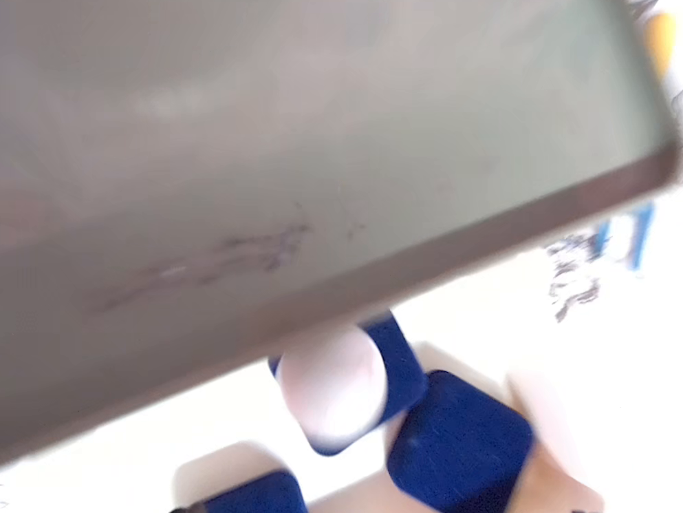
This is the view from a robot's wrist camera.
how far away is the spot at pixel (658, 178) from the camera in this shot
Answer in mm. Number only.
104
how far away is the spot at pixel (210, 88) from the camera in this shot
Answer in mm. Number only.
94
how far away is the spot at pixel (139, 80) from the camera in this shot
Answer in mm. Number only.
93
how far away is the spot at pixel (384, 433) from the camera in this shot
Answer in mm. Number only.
218
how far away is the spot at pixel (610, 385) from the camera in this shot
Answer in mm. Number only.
315
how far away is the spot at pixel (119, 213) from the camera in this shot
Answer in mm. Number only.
92
